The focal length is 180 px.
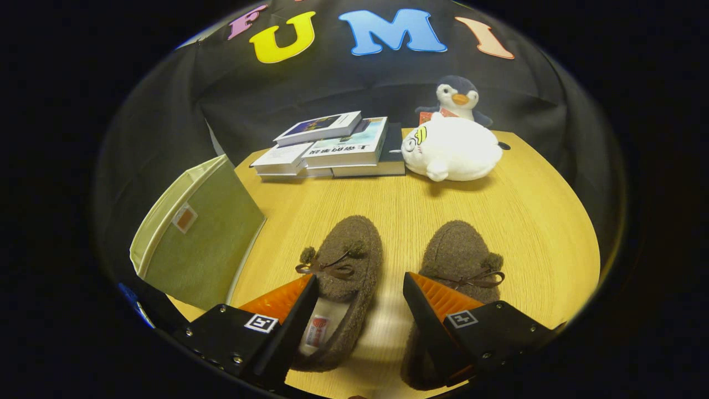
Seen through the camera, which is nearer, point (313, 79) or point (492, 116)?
point (492, 116)

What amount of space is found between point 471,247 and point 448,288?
7.7cm

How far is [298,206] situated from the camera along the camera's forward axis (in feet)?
1.213

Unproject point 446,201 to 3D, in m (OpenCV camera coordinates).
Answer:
(0.150, -0.010, 0.289)

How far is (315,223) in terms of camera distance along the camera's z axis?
0.323 meters

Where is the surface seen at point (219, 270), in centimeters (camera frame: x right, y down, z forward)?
(-23.0, 12.1, 21.4)

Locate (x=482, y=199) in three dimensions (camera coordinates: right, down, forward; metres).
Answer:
(0.216, -0.014, 0.268)

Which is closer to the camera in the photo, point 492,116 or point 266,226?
point 266,226

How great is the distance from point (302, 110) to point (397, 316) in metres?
0.816

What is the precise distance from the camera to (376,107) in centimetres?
59.9

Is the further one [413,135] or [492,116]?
[492,116]

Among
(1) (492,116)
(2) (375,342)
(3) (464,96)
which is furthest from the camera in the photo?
(1) (492,116)

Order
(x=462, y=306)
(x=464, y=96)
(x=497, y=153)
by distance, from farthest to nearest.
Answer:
1. (x=464, y=96)
2. (x=497, y=153)
3. (x=462, y=306)

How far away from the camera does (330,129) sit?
0.408 meters

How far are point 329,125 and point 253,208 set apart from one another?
0.306 metres

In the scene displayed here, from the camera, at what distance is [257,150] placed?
2.641 feet

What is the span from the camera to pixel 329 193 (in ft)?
1.240

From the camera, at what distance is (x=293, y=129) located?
0.503 metres

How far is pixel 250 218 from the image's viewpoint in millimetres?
309

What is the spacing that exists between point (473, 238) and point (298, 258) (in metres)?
0.252

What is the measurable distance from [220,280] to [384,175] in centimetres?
39.5

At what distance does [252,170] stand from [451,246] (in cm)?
69.0

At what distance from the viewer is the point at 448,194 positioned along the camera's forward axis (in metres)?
0.298
